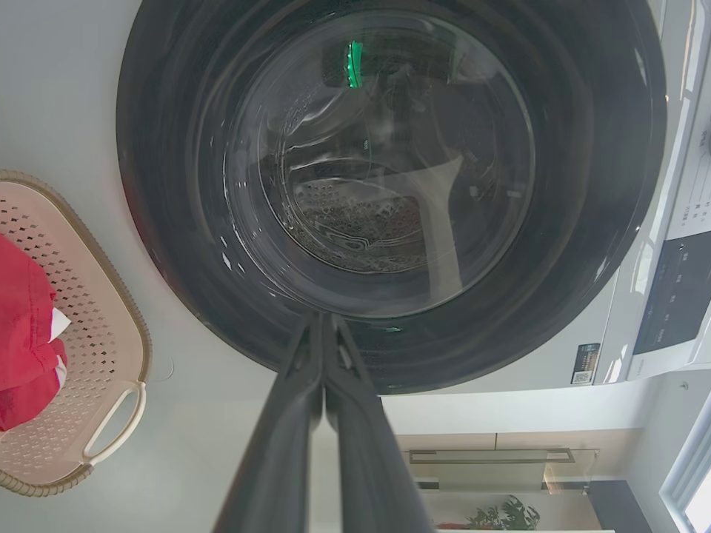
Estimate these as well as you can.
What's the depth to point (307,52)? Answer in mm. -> about 318 mm
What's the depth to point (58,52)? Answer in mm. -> about 284 mm
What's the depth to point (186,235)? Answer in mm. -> about 340 mm
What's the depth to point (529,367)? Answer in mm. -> about 412 mm
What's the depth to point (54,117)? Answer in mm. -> about 305 mm
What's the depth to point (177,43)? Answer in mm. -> about 271 mm
